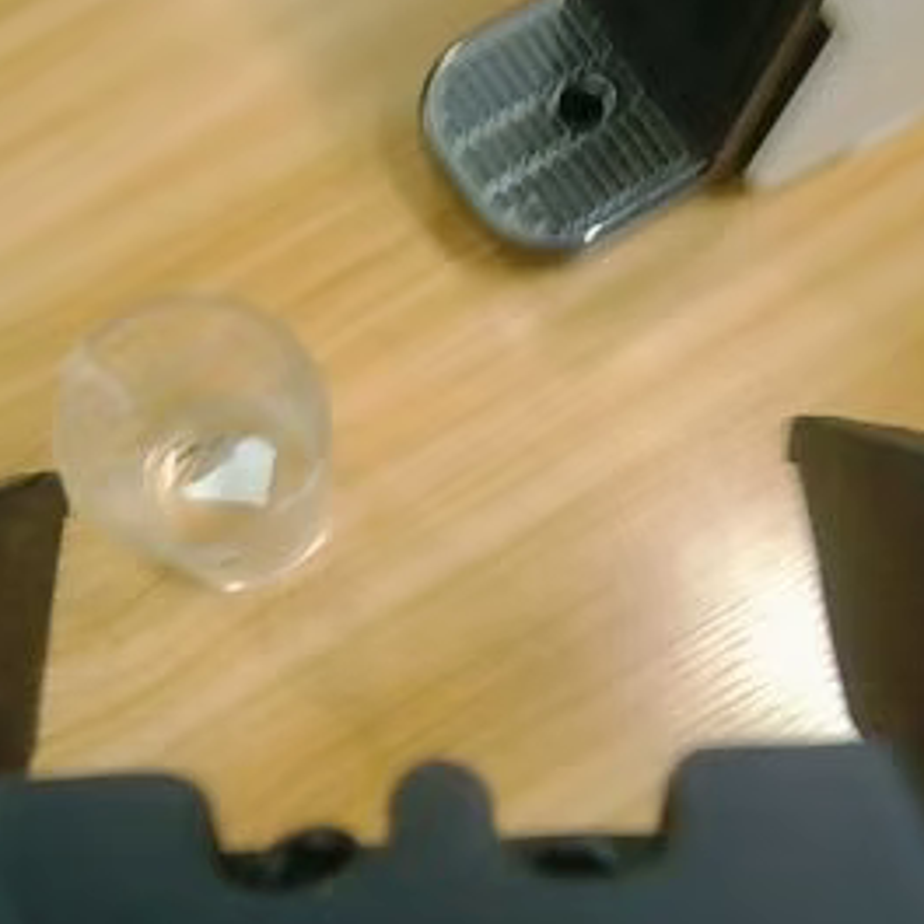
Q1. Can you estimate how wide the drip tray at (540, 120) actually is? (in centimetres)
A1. 7.3 cm

